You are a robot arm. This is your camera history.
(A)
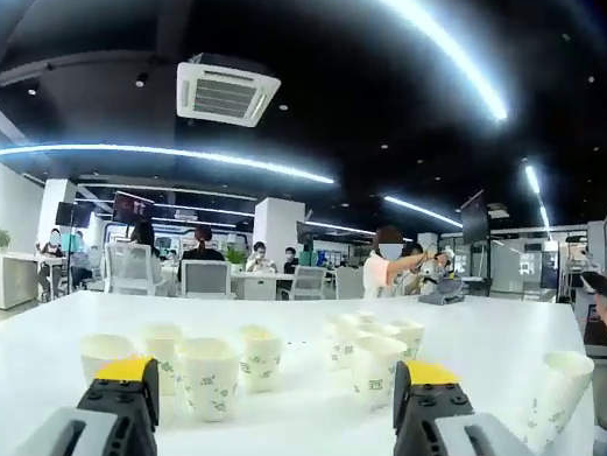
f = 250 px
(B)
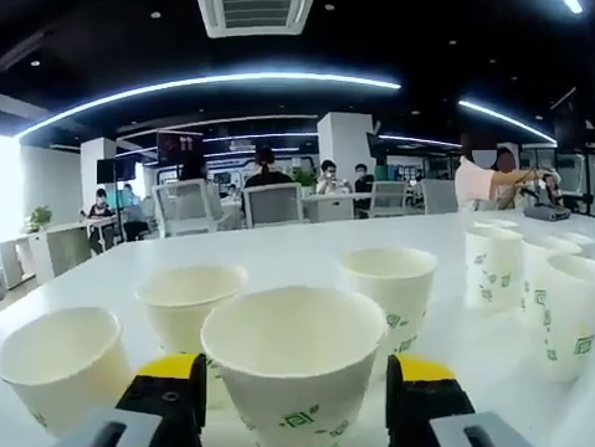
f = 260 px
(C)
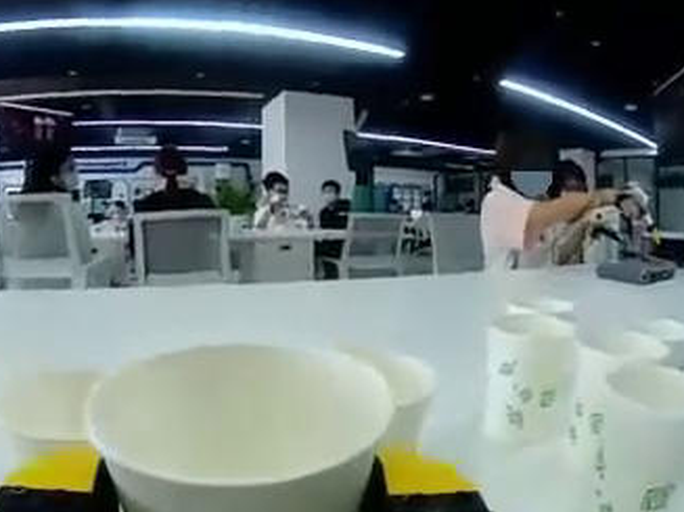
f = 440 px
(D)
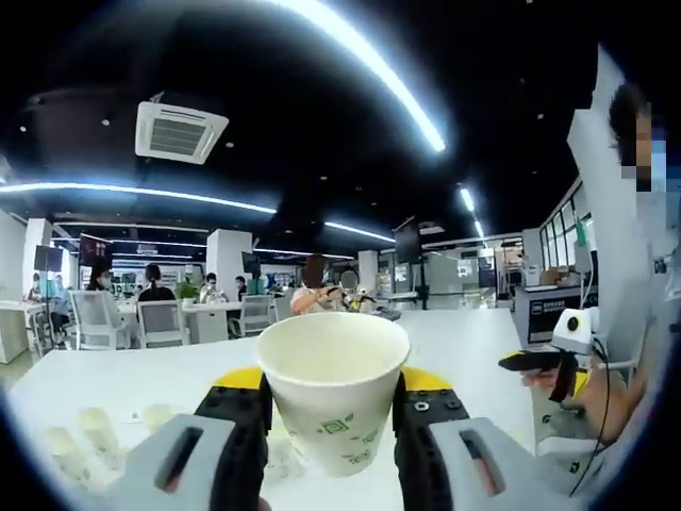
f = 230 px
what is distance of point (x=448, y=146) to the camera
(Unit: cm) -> Roughly 240cm.
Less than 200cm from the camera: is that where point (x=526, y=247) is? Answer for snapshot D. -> No.
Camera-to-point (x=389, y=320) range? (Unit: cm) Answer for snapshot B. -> Roughly 14cm.
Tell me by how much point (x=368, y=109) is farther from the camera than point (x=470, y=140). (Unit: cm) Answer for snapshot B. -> Roughly 384cm.
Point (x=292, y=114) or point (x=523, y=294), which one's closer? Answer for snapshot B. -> Point (x=523, y=294).
